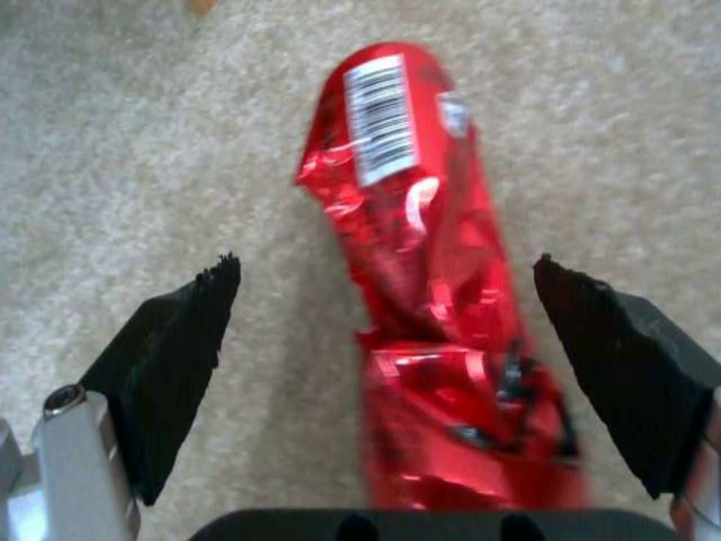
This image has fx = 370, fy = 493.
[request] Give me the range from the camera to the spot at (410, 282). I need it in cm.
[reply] 11.5 centimeters.
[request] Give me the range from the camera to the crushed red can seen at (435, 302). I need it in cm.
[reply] 11.3 centimeters.
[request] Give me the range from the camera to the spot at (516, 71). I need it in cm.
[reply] 18.7 centimeters.
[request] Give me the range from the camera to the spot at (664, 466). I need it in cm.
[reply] 7.5 centimeters.
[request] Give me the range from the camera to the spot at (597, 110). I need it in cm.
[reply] 17.2 centimeters.
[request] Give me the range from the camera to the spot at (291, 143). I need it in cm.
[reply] 19.2 centimeters.
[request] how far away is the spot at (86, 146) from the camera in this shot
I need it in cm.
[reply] Somewhere near 21.5 centimeters.
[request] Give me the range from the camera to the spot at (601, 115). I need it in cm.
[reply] Roughly 17.1 centimeters.
